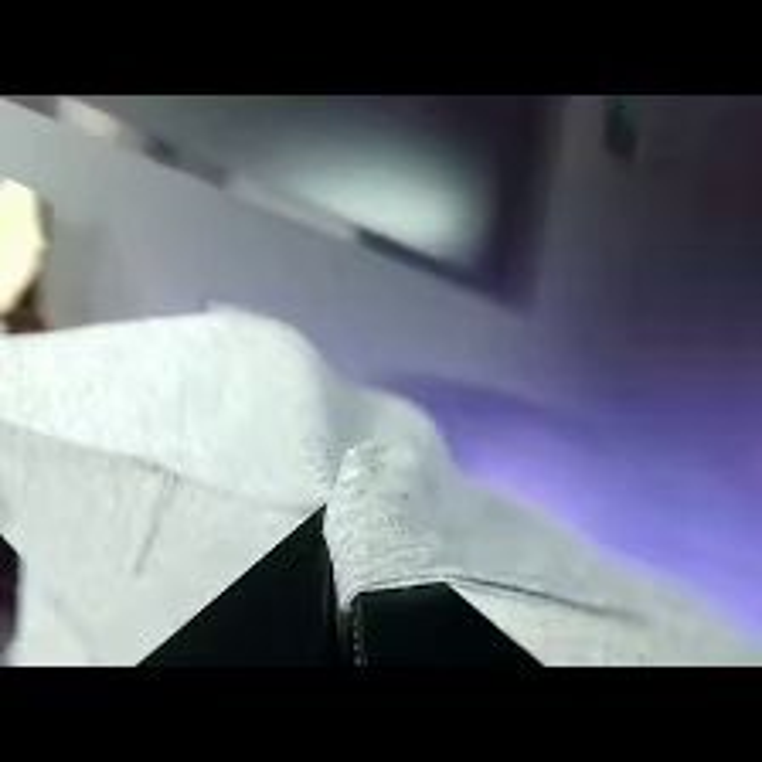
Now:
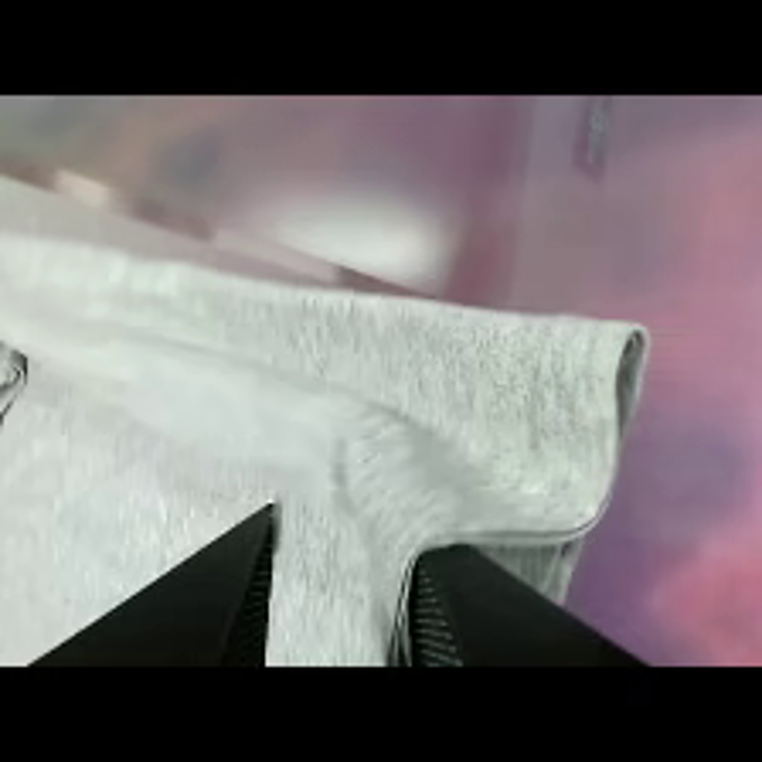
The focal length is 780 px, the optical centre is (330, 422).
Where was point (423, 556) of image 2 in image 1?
on the gripper
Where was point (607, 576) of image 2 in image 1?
out of view
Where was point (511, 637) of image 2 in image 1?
on the gripper
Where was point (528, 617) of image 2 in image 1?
on the gripper
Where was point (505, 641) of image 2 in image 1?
on the gripper
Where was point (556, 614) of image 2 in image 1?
on the gripper
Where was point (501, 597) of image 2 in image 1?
on the gripper
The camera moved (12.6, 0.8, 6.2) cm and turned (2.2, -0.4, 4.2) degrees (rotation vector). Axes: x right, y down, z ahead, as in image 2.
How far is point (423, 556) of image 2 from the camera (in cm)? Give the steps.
In image 1: it moves with the camera, so can't triangulate
Estimated depth ≈ 14.2 cm
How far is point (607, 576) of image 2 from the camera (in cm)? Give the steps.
In image 1: out of view, so can't triangulate
Estimated depth ≈ 16.2 cm
